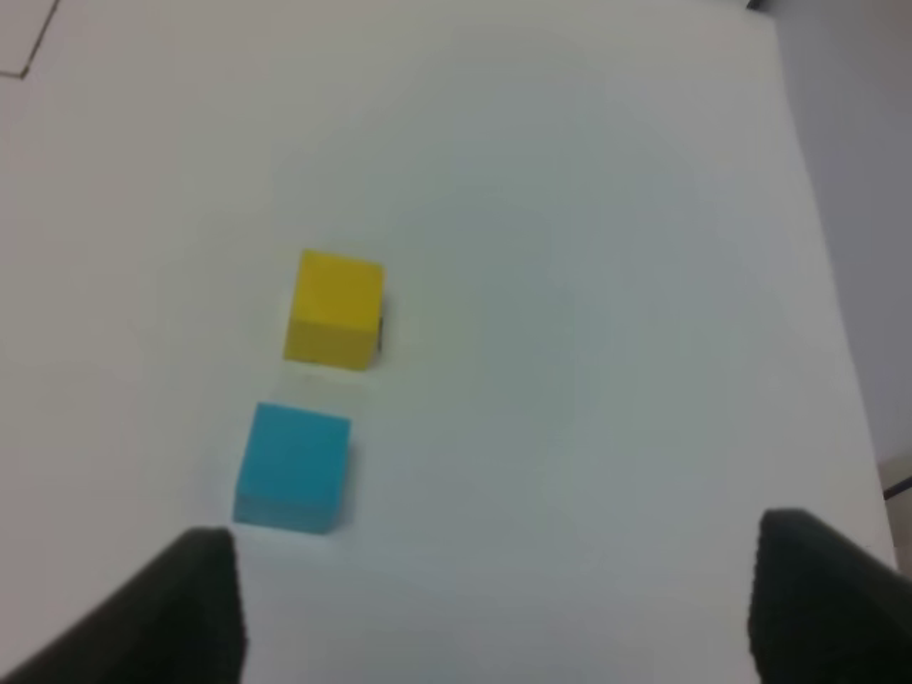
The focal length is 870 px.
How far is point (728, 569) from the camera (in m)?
0.423
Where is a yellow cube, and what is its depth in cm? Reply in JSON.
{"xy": [334, 321], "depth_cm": 38.6}
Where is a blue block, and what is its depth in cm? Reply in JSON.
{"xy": [295, 456], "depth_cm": 35.3}
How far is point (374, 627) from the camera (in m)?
0.363
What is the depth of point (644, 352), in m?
0.476
